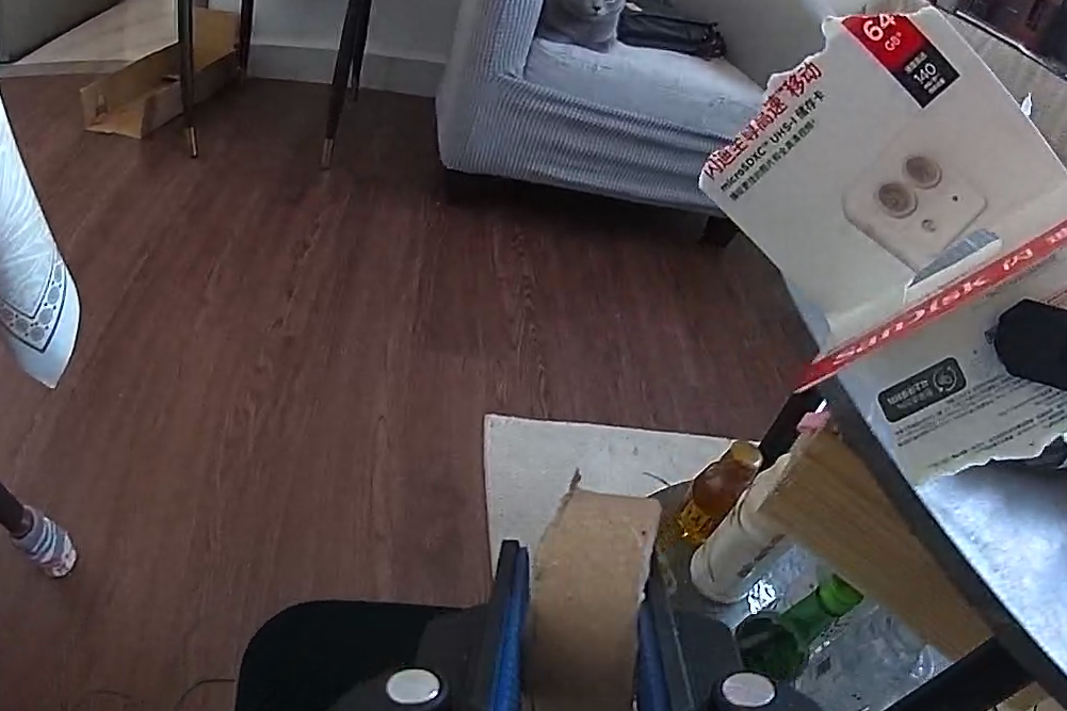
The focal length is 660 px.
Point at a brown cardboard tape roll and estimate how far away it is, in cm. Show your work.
Location: (596, 545)
Edges: (531, 602), (637, 614)
Apparent size = √((637 - 531)² + (614 - 602)²) = 107 px
Actual size ≈ 1.7 cm
Distance from the camera = focal length · actual size / apparent size = 660 · 1.7 / 107 = 10.5 cm
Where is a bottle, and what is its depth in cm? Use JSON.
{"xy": [774, 646], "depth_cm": 43.8}
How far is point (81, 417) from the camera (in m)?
0.658
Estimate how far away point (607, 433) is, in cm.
90.1
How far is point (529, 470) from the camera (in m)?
0.817
